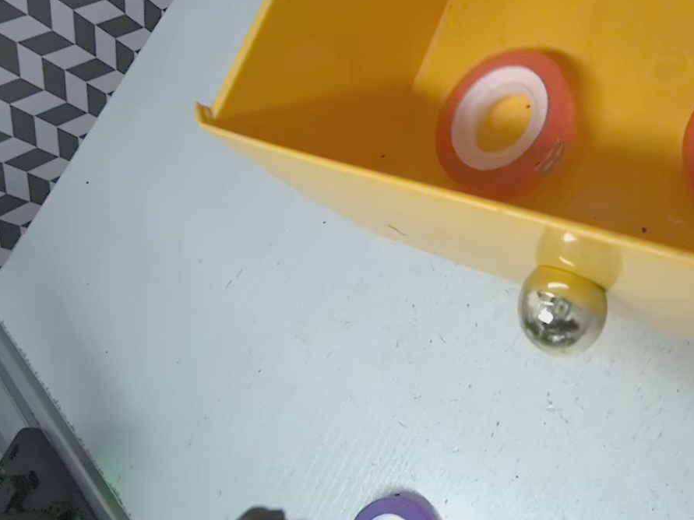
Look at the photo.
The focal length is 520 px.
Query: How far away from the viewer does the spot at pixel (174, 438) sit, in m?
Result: It's 0.375 m away.
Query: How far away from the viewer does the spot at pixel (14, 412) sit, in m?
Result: It's 0.487 m away.
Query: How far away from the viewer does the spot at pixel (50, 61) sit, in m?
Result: It's 0.563 m away.
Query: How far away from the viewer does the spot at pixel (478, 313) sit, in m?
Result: It's 0.277 m away.
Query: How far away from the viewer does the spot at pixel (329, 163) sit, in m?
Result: It's 0.146 m away.
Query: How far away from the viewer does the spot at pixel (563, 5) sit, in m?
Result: It's 0.192 m away.
